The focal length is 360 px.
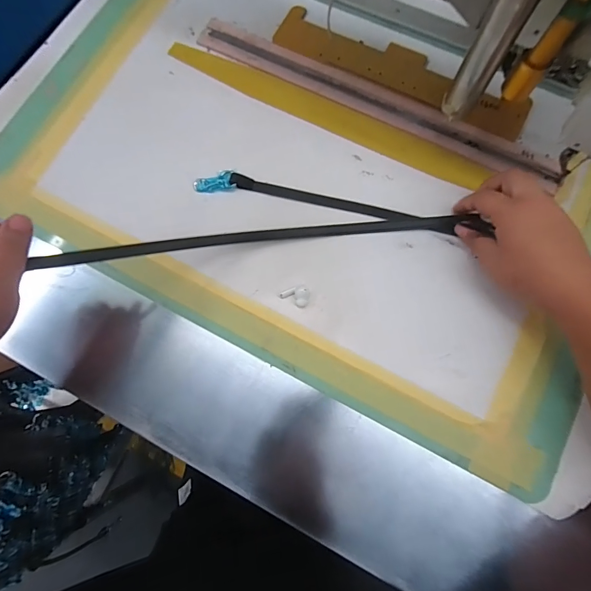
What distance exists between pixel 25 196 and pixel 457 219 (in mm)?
483

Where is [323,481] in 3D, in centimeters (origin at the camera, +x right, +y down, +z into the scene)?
(2.7, 17.8, 34.5)

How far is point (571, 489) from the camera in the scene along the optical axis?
329 mm

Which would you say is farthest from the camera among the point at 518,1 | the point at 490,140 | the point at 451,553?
the point at 490,140

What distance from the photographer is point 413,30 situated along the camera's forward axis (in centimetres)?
45.3

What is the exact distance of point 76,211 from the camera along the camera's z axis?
40.9cm

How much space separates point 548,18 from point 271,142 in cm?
27.3

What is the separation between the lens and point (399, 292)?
0.384 metres

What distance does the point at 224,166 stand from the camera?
42.6cm

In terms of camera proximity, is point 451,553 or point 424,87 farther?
point 424,87

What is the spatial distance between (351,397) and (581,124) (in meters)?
0.318

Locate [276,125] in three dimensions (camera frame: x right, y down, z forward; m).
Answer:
(-0.023, -0.205, 0.435)

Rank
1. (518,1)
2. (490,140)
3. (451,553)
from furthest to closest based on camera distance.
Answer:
(490,140)
(451,553)
(518,1)

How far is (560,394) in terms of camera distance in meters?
0.356

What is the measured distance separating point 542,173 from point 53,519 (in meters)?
0.871

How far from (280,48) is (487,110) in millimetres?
266

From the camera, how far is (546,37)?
28.5cm

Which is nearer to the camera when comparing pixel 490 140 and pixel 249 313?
pixel 249 313

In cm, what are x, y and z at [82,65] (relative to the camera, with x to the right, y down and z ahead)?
(-27.0, -29.2, 45.8)

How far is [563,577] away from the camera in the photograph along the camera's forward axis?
0.327 meters

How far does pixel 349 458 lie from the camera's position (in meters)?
0.350

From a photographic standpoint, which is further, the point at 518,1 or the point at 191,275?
the point at 191,275

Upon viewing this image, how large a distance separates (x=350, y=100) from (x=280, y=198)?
0.153m
